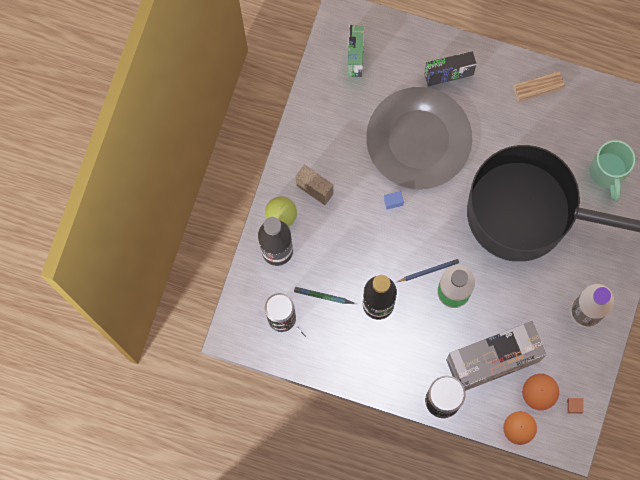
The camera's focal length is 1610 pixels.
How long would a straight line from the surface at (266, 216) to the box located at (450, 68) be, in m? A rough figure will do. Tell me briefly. Estimated: 0.4 m.
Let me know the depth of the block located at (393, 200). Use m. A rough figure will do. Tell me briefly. 3.0 m or so.
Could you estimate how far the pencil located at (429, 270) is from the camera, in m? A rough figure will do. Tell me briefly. About 3.0 m from the camera.
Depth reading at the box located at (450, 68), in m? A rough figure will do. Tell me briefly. Maybe 3.0 m.
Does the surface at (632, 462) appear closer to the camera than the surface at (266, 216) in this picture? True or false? false
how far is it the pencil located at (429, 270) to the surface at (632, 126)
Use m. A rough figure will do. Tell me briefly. Somewhere around 0.5 m.
